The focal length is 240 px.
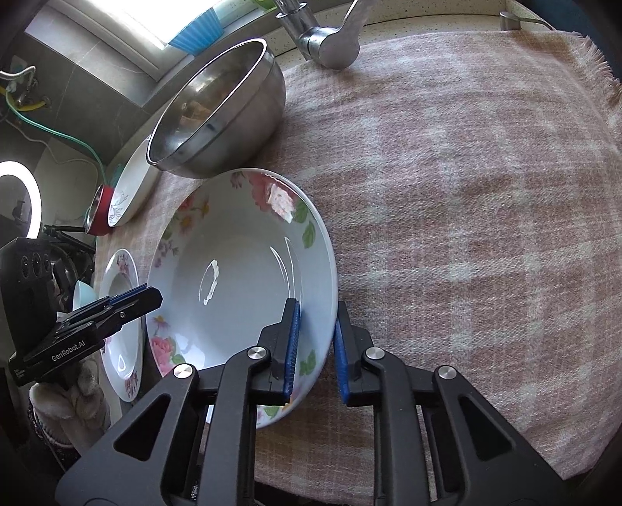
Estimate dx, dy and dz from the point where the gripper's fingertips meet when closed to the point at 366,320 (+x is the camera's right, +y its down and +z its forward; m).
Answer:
(0.030, 0.007, 0.002)

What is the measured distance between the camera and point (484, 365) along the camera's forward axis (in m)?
0.094

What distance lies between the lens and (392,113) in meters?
0.157

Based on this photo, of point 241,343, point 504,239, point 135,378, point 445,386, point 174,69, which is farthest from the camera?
point 174,69

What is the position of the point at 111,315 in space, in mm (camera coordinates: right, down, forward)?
(-154, 53, 130)

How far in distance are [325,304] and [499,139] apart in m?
0.159

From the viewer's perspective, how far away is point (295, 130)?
0.633 ft

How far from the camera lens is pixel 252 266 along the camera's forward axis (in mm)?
164

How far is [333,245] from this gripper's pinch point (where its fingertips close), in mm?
45

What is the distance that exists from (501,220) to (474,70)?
147mm

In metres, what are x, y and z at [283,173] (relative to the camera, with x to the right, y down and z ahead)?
(-0.022, -0.058, 0.184)

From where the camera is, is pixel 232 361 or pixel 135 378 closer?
pixel 232 361

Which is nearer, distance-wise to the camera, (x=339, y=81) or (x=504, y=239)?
(x=504, y=239)

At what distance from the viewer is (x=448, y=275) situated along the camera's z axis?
117 mm

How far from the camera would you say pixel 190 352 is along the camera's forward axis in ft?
0.529

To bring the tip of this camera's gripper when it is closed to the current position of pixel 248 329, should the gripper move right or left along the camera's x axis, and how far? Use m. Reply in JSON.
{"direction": "left", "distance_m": 0.045}

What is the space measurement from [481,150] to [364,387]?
0.508 feet

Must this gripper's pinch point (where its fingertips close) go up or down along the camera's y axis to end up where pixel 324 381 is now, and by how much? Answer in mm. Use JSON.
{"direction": "down", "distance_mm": 46}

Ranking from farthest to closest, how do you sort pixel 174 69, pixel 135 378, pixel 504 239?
pixel 174 69
pixel 135 378
pixel 504 239

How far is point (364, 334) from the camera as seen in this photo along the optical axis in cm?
9.5

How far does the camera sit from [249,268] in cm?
16.4

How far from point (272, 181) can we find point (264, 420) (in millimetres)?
140

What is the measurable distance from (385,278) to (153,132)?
255 millimetres

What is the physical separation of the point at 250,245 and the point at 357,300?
0.270ft

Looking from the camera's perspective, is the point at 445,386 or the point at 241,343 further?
the point at 241,343

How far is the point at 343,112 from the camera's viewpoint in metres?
0.177

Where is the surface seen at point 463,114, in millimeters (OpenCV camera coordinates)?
(112, -97, 130)
